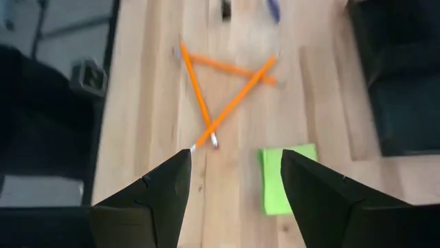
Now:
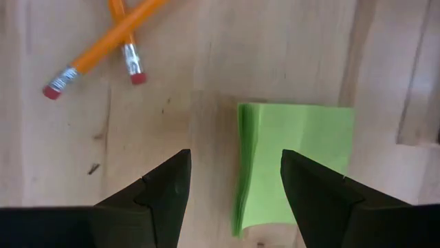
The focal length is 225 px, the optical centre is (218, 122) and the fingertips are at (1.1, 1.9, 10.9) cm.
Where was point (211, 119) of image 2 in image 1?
[247, 160]
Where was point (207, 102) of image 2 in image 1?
[245, 152]
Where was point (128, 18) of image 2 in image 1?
[212, 124]
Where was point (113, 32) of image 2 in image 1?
[207, 130]
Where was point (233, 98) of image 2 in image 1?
[256, 148]
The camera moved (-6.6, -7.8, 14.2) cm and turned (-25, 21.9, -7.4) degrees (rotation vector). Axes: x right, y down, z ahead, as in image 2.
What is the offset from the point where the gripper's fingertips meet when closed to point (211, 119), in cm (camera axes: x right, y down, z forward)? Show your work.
In image 1: (247, 160)
Lens distortion: small
With the camera's turn undone = (247, 160) rotated by (25, -21.9, 7.4) degrees = (159, 56)
Disparity in y = 56 - 119 = -63 px
Pixels from centre = 56 - 122 = -66 px
Depth = (focal length * move down - pixels from centre * move ahead) / disparity = (225 * (-7.8) - (-66) * 14.2) / (-63) = (-1755 - (-937.2)) / (-63) = -817.8 / (-63) = 13.0 cm
Right of the camera = (x - centre x) * depth / focal length = (211 - 218) * 13.0 / 225 = -0.4 cm
Down from the camera = (y - centre y) * depth / focal length = (119 - 122) * 13.0 / 225 = -0.2 cm
From the fingertips = (right, down, depth) - fingertips = (-0.4, -0.2, 13.0) - (1.1, 1.9, 10.9) = (-1.5, -2.1, 2.1) cm
Between the fingers? no
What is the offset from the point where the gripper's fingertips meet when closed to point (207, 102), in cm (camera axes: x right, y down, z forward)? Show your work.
In image 1: (245, 152)
Lens distortion: small
With the camera's turn undone = (245, 152) rotated by (25, -21.9, 7.4) degrees = (158, 47)
Disparity in y = 47 - 102 = -55 px
Pixels from centre = 47 - 122 = -75 px
Depth = (focal length * move down - pixels from centre * move ahead) / disparity = (225 * (-7.8) - (-75) * 14.2) / (-55) = (-1755 - (-1065)) / (-55) = -690 / (-55) = 12.5 cm
Right of the camera = (x - centre x) * depth / focal length = (207 - 218) * 12.5 / 225 = -0.6 cm
Down from the camera = (y - centre y) * depth / focal length = (102 - 122) * 12.5 / 225 = -1.1 cm
From the fingertips = (right, down, depth) - fingertips = (-0.6, -1.1, 12.5) - (1.1, 1.9, 10.9) = (-1.7, -3.0, 1.6) cm
Between the fingers? no
